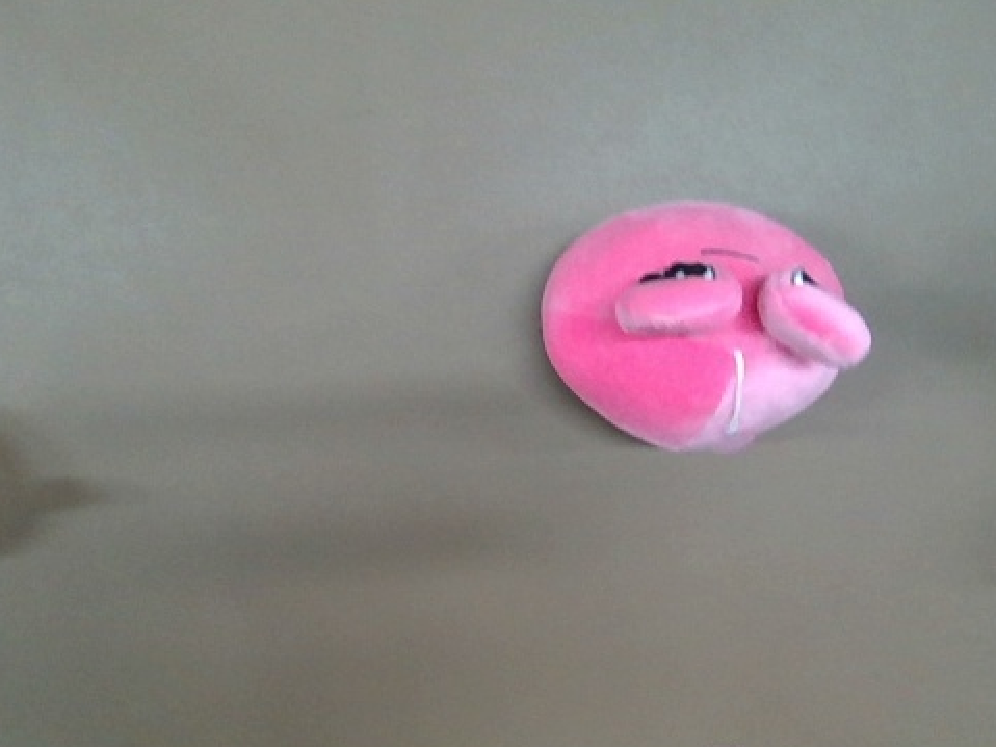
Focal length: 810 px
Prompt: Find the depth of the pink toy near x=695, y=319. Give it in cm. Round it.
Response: 41

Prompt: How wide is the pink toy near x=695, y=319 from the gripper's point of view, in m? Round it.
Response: 0.16

